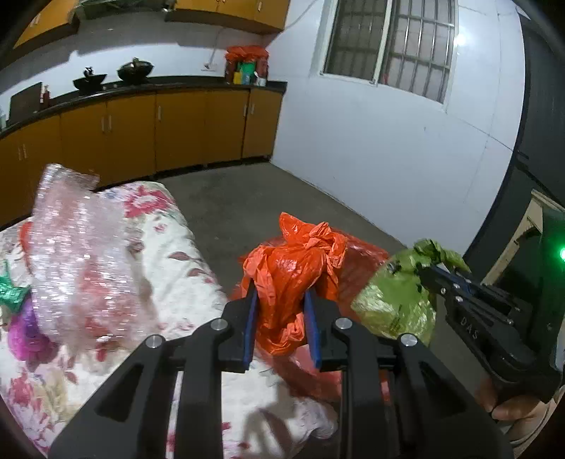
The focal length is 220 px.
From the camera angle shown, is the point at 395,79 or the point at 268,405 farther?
the point at 395,79

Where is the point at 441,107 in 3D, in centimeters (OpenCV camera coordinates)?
(95.9, -73.8, 86.8)

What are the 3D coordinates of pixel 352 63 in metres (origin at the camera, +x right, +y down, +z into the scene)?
(0.605, -1.424, 1.373)

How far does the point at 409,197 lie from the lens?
4.022 feet

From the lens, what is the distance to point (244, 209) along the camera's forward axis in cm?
138.0

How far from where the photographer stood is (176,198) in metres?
1.352

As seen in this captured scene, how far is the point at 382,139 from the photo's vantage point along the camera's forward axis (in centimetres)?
125.9

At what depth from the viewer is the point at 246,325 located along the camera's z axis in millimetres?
79

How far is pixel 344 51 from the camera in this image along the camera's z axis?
4.476 feet

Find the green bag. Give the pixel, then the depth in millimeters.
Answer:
(396,300), 167 millimeters

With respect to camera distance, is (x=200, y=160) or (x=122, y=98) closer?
(x=122, y=98)

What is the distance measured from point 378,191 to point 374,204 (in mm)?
98

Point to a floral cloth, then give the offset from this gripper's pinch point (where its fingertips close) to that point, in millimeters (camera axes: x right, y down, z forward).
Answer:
(170,247), offset (-164, -10, 160)

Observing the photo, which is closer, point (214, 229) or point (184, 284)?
point (184, 284)

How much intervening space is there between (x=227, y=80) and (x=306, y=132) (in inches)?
39.44

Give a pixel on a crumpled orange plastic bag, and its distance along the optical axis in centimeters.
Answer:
(297,279), 10.5 centimeters

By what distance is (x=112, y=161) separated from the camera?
115.5 centimetres

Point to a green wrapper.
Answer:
[11, 290]

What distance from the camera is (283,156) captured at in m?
2.027

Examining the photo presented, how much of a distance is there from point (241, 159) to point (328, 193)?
36.71 inches

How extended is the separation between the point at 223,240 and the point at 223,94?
3.952 ft
